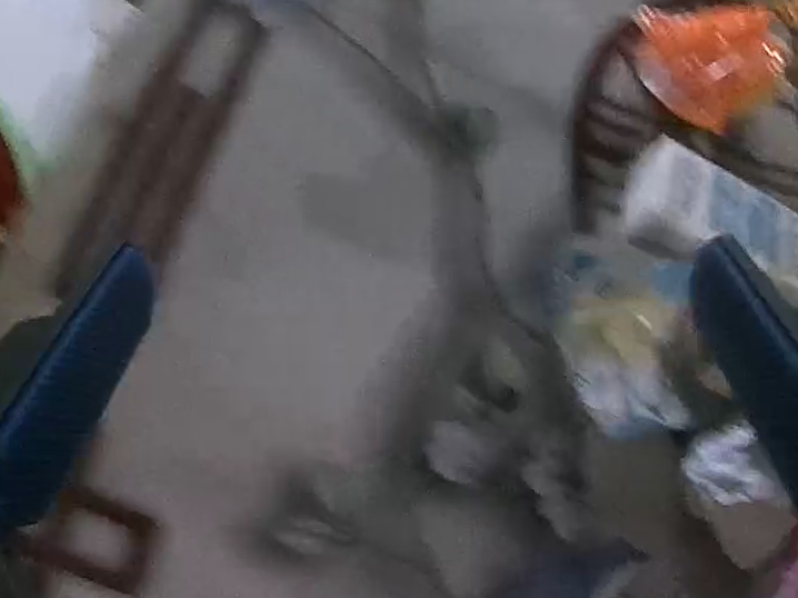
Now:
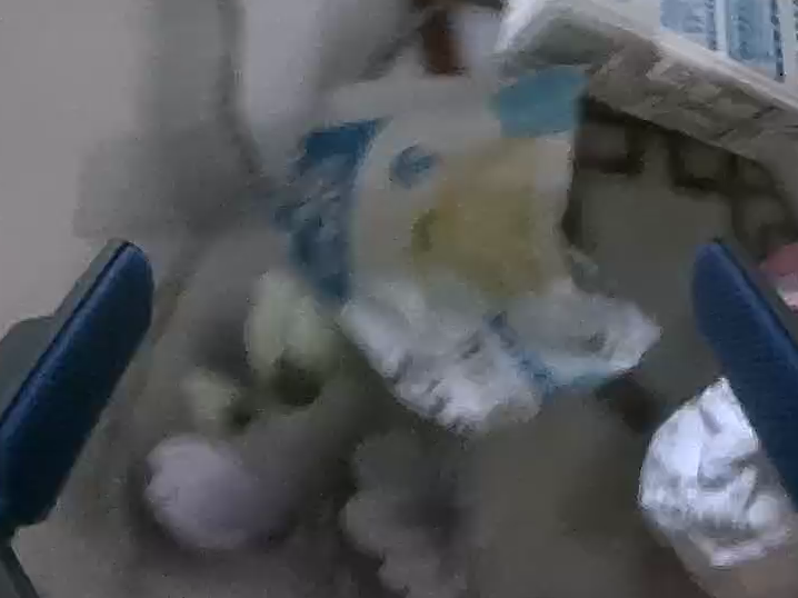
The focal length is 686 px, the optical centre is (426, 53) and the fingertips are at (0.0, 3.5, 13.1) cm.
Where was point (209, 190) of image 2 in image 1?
[472, 297]
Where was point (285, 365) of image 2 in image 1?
[506, 387]
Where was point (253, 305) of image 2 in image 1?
[488, 354]
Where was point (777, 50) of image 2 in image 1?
[774, 246]
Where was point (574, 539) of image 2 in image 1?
[646, 507]
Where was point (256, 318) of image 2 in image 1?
[489, 361]
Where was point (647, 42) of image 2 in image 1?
[701, 238]
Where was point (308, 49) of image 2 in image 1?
[524, 232]
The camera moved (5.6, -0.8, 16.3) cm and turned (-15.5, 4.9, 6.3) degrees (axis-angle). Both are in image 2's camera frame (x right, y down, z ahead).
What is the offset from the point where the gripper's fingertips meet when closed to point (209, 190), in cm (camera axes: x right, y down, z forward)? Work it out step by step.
Same point in image 1: (472, 297)
Lens distortion: too large to triangulate
Depth ≈ 16.2 cm
Right of the camera ≈ -5.4 cm
Down from the camera ≈ 3.4 cm
From the fingertips = (right, down, depth) - fingertips = (-5.4, 3.4, 16.2) - (0.0, 3.5, 13.1) = (-5.4, -0.1, 3.1) cm
Between the fingers? no
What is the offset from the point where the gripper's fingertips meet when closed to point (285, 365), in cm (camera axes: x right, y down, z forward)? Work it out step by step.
Same point in image 1: (506, 387)
Lens distortion: too large to triangulate
Depth ≈ 15.0 cm
Right of the camera ≈ -3.4 cm
Down from the camera ≈ 7.5 cm
From the fingertips = (right, down, depth) - fingertips = (-3.4, 7.5, 15.0) - (0.0, 3.5, 13.1) = (-3.4, 4.0, 1.9) cm
Between the fingers? no
